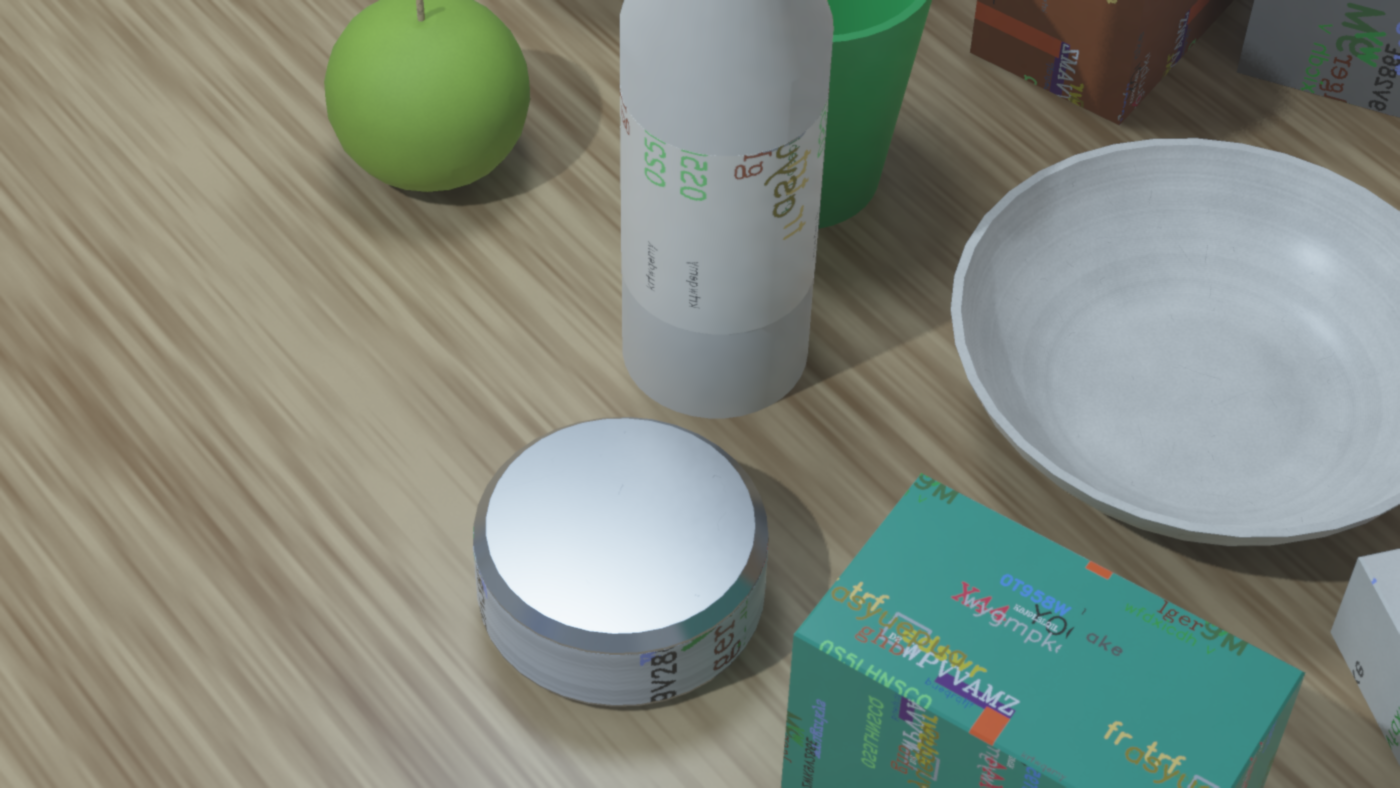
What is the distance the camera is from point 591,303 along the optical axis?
809mm

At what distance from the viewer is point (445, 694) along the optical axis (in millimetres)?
710

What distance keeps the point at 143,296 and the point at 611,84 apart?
0.183 meters

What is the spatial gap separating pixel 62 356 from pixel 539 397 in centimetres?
15.4

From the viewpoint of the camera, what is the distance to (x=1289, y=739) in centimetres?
70.6

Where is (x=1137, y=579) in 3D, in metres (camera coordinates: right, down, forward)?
(0.131, 0.056, 0.741)

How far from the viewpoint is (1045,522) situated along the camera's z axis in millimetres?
754

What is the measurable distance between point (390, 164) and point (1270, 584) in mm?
310

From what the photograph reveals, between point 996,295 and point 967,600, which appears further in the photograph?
point 996,295

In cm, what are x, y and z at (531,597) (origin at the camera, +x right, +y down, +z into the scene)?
(-4.7, 5.7, 69.0)

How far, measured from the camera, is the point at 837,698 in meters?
0.641

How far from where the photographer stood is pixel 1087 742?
0.613 m

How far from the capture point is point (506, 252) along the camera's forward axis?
0.823 metres

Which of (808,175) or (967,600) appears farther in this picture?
(808,175)

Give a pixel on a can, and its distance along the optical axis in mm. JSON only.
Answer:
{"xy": [620, 560], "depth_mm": 699}

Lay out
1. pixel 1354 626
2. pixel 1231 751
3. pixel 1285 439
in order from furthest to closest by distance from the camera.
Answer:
pixel 1285 439 → pixel 1354 626 → pixel 1231 751

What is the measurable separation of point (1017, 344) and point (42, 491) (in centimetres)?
30.6

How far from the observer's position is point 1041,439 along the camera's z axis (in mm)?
759
